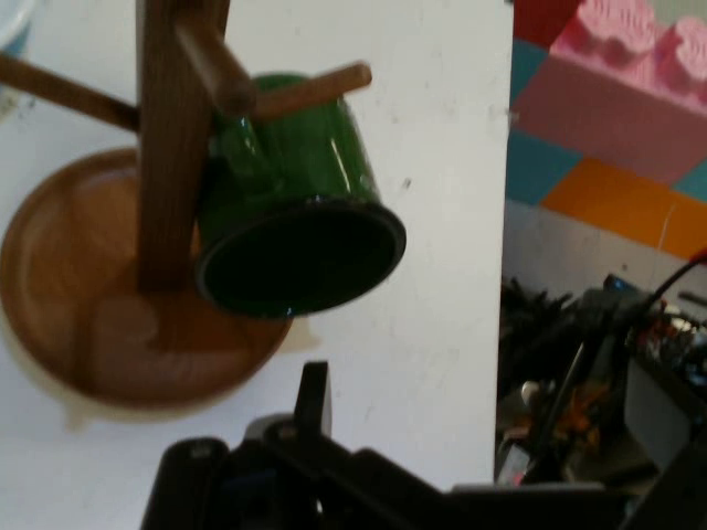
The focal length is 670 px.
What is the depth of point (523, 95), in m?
1.040
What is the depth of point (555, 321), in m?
0.830
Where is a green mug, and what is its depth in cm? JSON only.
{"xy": [301, 237], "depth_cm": 32.5}
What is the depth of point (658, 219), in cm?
126.4
